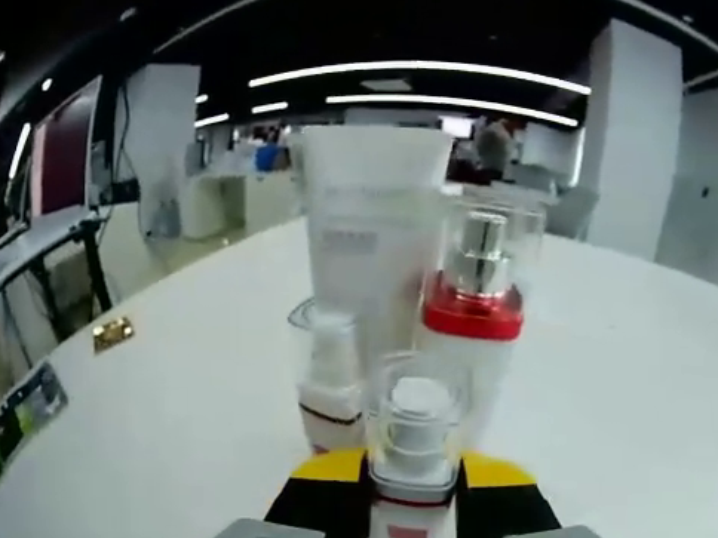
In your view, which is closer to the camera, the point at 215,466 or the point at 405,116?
the point at 215,466

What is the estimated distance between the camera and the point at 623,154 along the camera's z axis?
1.694 metres

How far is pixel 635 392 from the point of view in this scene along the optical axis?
200 millimetres

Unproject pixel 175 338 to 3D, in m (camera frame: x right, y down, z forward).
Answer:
(-0.210, 0.069, 0.305)

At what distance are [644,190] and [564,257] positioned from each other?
2.174 meters

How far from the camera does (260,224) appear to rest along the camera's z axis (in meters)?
2.691

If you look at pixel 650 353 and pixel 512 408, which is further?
pixel 650 353

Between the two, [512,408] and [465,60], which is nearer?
[512,408]

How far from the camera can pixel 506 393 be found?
226 millimetres

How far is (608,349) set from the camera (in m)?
0.273

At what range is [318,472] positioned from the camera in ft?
0.256

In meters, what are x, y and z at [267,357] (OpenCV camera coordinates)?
(-0.088, 0.080, 0.278)

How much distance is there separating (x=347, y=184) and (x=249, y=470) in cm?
17.9

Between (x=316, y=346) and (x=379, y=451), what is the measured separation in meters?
0.047

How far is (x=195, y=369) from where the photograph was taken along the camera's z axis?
25.8 centimetres

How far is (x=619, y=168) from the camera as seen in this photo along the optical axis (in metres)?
1.749

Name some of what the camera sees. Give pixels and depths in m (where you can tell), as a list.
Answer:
- red band [411, 504]
- red collar [471, 316]: 0.099 m
- tall white tube [371, 227]: 0.119 m
- small bottle [328, 383]: 0.112 m

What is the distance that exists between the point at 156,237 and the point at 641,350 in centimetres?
424.2
